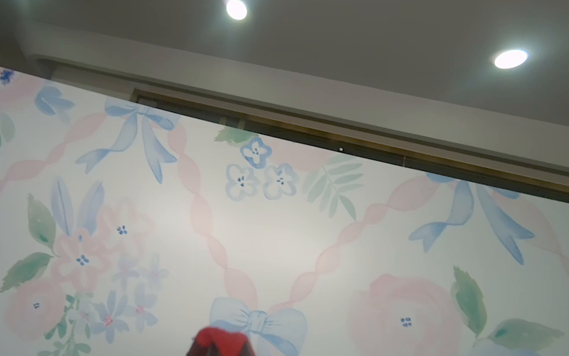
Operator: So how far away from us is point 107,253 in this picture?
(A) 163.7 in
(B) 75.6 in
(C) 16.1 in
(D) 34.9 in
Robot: C
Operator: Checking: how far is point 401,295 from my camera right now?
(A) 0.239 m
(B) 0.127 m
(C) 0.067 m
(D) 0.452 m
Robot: D
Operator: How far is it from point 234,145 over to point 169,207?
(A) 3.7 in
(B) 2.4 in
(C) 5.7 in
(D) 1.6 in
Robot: C
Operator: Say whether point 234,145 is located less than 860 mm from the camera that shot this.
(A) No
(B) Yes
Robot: B
